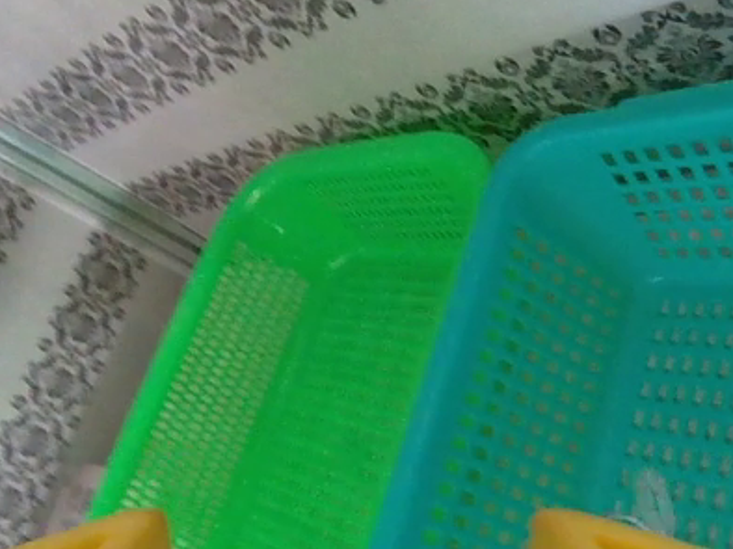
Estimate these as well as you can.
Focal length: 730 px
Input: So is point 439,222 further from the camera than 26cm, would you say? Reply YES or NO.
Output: YES
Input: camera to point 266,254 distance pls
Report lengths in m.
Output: Roughly 0.569m from the viewpoint.
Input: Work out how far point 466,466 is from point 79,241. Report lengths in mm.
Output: 544mm
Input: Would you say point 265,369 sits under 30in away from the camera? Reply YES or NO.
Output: YES
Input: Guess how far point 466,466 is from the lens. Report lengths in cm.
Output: I'd say 33.6cm.
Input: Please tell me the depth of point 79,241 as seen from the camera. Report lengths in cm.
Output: About 74.2cm from the camera.
